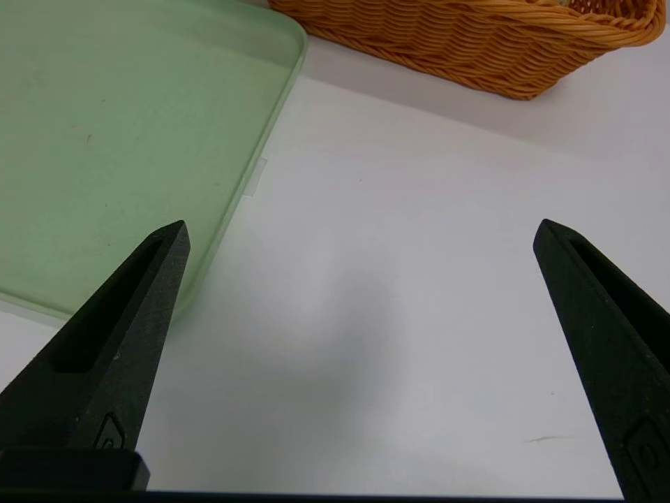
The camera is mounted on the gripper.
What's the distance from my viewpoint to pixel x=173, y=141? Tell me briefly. 0.291 meters.
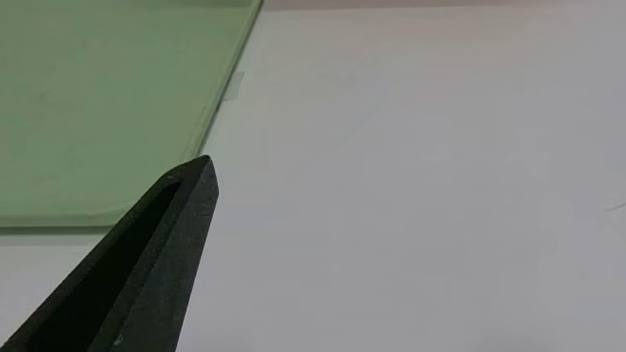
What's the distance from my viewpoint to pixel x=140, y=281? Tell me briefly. 0.089 meters.
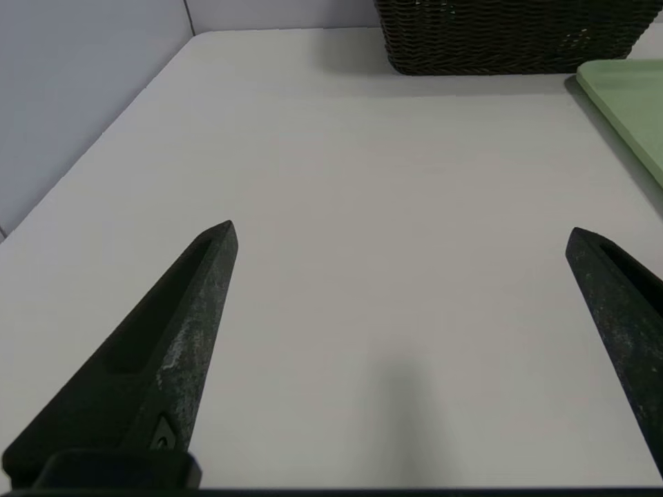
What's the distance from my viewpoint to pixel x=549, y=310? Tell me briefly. 0.217 meters.
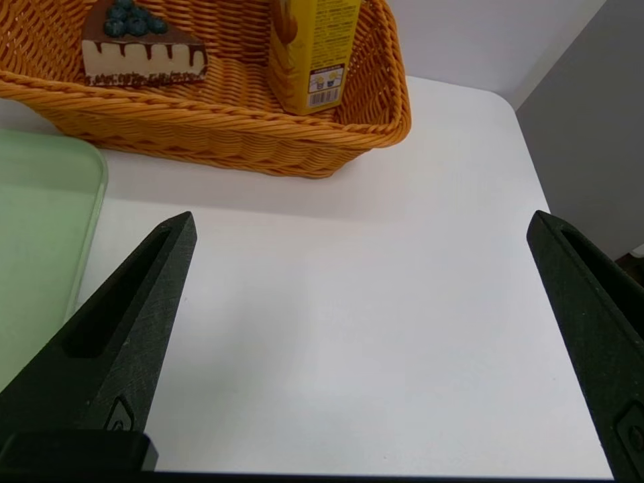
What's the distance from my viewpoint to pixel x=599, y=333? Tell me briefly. 0.086 meters.
